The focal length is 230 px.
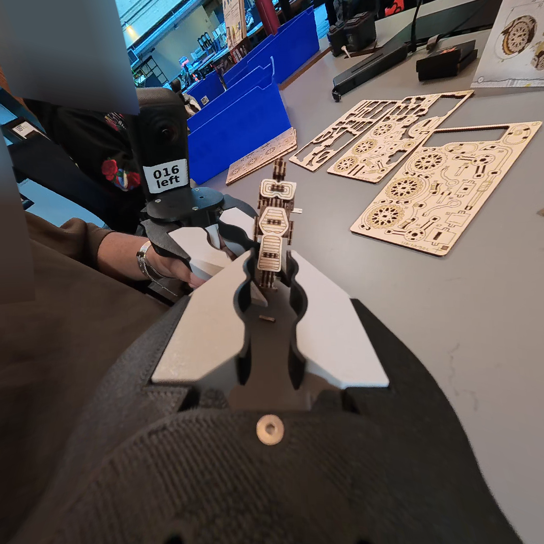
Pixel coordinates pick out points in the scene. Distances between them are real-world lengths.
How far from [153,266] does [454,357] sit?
32.3cm

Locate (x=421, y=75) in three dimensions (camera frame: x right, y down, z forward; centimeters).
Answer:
(22.4, -29.5, 34.2)

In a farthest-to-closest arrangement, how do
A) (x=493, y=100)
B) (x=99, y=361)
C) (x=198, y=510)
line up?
(x=493, y=100)
(x=99, y=361)
(x=198, y=510)

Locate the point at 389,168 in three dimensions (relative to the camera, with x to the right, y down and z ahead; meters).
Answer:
(0.138, -0.122, 0.269)

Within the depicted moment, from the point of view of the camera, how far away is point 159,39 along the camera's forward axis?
463.2cm

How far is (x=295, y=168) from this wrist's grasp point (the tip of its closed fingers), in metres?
0.287

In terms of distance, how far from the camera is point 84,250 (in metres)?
0.353

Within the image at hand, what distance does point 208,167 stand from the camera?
21.55 inches

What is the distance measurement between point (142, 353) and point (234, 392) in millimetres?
158

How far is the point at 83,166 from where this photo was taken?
0.905 m

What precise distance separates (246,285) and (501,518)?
0.090 m

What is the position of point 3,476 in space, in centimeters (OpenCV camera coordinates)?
(-16.4, 12.5, 13.9)

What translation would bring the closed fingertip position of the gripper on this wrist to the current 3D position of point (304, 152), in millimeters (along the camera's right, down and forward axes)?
(57, -196, 250)

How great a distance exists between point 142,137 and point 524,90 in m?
0.380

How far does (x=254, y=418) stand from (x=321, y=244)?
0.223 metres

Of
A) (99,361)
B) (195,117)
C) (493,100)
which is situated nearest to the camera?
(99,361)

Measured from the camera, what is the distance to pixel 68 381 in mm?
196

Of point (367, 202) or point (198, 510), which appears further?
point (367, 202)

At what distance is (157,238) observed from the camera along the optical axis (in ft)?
0.594

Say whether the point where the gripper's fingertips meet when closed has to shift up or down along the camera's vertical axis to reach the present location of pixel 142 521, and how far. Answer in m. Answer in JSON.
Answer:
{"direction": "down", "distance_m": 0.056}

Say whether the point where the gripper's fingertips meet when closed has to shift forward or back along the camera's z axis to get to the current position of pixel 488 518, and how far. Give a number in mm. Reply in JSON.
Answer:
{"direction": "back", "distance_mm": 111}

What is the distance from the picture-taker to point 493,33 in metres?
0.236

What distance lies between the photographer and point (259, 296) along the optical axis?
14.8 cm

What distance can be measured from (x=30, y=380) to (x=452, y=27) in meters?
0.743

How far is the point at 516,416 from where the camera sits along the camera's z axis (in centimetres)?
11.8

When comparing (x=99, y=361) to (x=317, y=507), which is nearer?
(x=317, y=507)
